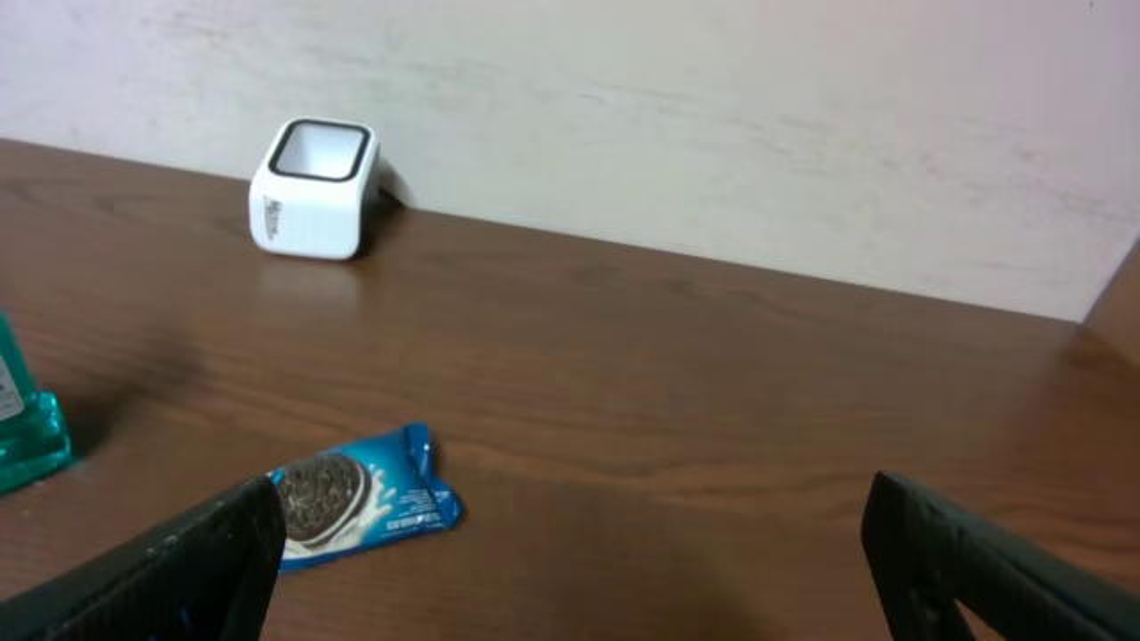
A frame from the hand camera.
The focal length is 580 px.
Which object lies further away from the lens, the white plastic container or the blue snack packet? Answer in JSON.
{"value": "white plastic container"}
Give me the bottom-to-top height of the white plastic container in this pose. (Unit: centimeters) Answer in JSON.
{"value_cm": 8.5}
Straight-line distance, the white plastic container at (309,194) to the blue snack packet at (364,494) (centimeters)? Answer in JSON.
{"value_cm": 29.2}
